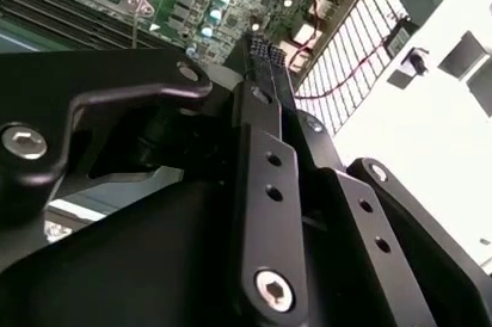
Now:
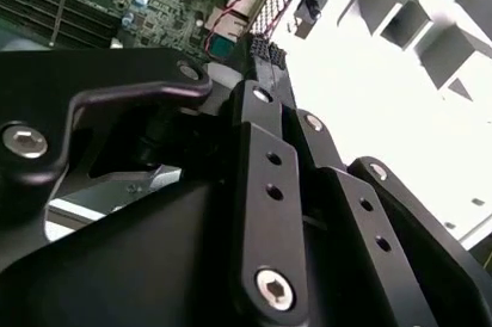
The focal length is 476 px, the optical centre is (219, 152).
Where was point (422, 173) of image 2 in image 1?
[461, 192]
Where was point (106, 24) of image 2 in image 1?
[170, 53]
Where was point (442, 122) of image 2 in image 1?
[484, 144]
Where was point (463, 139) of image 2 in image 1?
out of view
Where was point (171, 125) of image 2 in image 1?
on the gripper
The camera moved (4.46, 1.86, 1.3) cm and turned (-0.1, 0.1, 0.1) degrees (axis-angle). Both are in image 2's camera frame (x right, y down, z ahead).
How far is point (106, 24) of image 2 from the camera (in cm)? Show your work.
Same point in image 1: (170, 53)
Lens distortion: small
Corrected for the turn = (170, 53) rotated by (0.1, -0.1, -0.1) degrees = (169, 52)
Shift in x = 169 − 106 = 63 px
Pixels from centre = 169 − 219 = -50 px
Depth = (focal length × move right − pixels from centre × move ahead) / shift = (476 × 4.46 − (-50) × 1.3) / 63 = (2122.96 − (-65)) / 63 = 2187.96 / 63 = 34.7 cm
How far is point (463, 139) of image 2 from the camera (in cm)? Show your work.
Same point in image 1: out of view, so can't triangulate
Depth ≈ 42.7 cm
